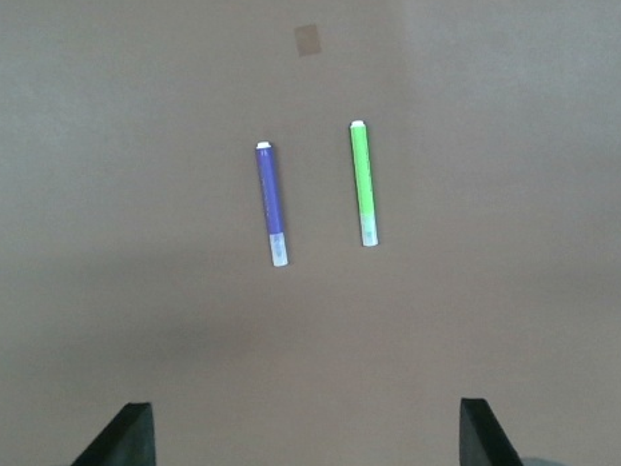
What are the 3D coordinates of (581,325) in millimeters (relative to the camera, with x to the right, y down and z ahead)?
(305, 104, 565)

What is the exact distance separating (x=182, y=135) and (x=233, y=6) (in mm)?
143

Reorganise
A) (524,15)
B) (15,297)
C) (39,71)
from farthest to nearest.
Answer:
1. (15,297)
2. (39,71)
3. (524,15)

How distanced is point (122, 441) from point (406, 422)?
514 mm

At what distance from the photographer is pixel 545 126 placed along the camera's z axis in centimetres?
53.0

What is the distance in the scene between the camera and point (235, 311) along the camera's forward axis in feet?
1.908

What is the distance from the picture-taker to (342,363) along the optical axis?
1.923ft

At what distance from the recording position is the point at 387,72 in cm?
52.9

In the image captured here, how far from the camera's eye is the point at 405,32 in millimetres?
520

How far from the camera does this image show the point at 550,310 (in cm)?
56.4

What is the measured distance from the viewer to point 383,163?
1.789 feet

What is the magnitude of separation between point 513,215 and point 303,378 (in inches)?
11.61

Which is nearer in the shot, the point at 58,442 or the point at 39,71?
the point at 39,71

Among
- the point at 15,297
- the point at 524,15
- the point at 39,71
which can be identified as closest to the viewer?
the point at 524,15

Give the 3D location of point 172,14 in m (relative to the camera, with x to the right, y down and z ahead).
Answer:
(-0.140, -0.224, 0.529)

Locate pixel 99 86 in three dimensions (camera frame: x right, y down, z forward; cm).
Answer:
(-21.9, -15.3, 54.6)

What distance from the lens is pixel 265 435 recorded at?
606mm

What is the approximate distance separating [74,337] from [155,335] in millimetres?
91

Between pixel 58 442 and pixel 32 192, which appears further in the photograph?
pixel 58 442

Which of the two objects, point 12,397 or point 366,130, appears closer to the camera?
point 366,130

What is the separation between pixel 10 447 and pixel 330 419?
0.371 meters

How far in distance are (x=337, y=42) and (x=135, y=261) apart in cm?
31.8

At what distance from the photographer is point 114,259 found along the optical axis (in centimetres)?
57.7
